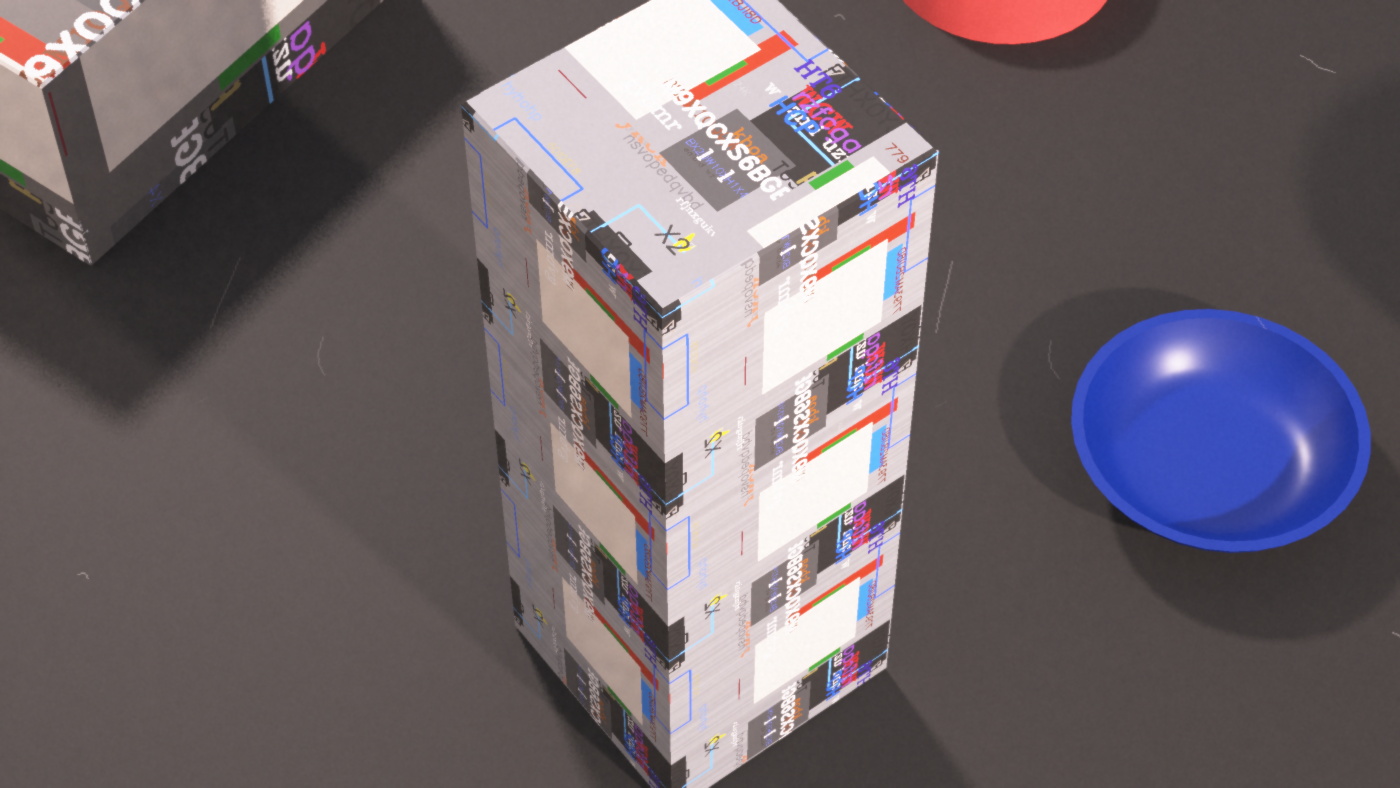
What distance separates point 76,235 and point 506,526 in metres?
0.175

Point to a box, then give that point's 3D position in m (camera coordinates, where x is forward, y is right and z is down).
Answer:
[700,370], at (0.543, 0.000, -0.005)

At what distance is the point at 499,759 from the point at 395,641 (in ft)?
0.142

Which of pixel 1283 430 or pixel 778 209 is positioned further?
pixel 1283 430

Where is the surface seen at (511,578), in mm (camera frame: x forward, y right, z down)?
(690, -46, 45)

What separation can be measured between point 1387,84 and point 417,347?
0.292 meters

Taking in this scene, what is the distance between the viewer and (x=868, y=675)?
697 mm

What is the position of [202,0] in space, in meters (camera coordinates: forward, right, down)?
(0.759, -0.134, -0.106)

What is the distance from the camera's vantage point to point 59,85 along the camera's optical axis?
724mm

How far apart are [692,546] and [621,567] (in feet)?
0.096

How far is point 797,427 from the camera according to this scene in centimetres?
58.4

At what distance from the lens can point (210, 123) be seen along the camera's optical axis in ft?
2.597

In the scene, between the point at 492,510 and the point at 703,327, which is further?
the point at 492,510

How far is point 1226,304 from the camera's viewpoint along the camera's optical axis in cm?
76.9

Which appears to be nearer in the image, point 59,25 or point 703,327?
point 703,327

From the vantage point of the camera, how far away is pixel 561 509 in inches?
24.76

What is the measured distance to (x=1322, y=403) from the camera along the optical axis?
73.5cm

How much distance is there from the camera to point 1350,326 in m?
0.765
